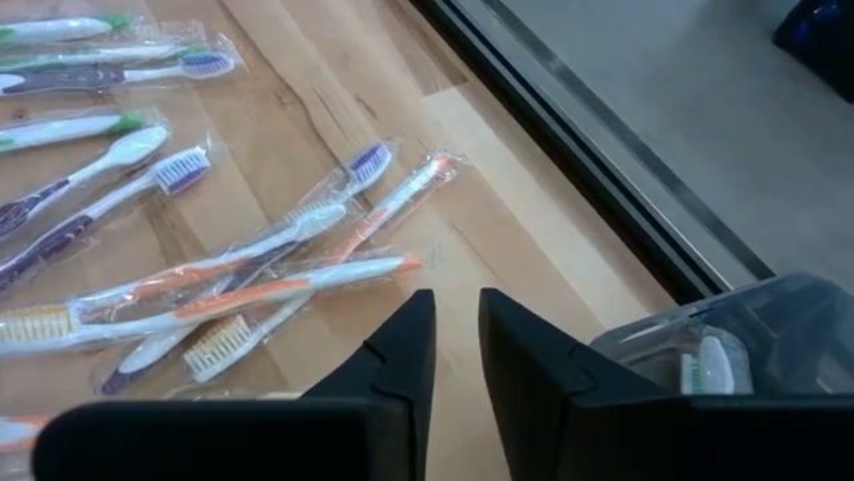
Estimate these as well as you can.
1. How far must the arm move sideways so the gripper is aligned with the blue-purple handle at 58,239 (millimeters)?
Just about 191 millimeters to the left.
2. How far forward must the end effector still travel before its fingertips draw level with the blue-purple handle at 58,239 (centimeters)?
Something like 10.2 centimeters.
